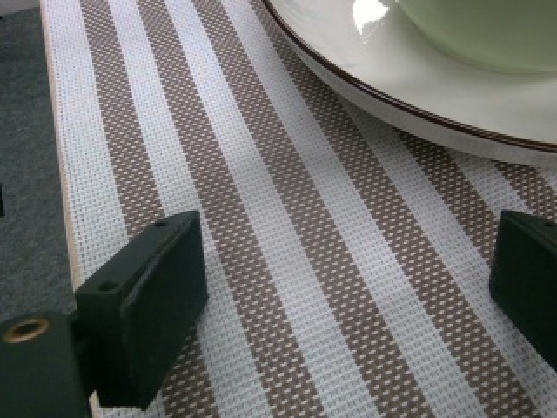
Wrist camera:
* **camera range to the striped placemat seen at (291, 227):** 11.2 centimeters
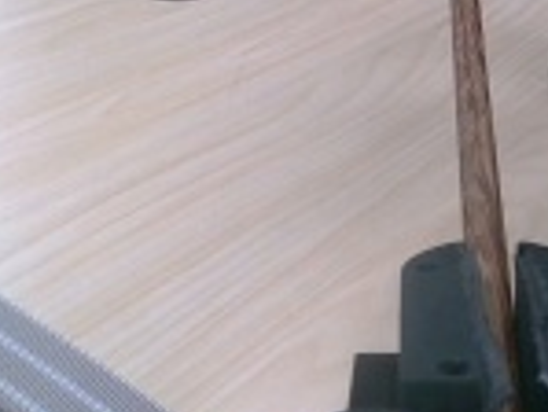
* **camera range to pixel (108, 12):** 49.0 centimeters
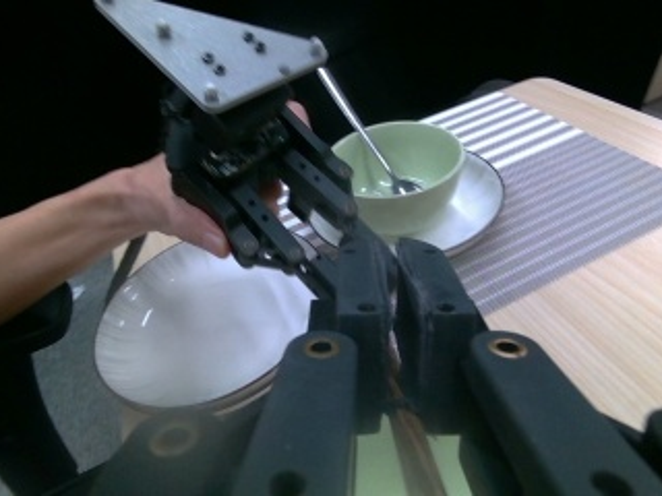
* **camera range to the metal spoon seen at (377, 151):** 43.0 centimeters
